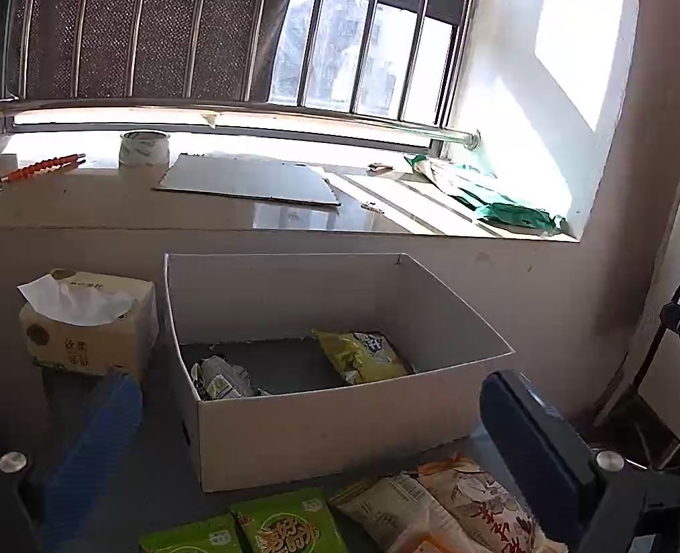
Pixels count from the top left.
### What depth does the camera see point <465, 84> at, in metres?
1.047 metres

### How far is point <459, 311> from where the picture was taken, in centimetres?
43.2 centimetres

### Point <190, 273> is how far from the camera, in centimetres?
41.0 centimetres

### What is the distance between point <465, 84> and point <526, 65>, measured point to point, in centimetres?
24.3 centimetres

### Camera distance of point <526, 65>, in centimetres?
82.7 centimetres

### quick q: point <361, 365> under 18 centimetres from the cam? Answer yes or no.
No

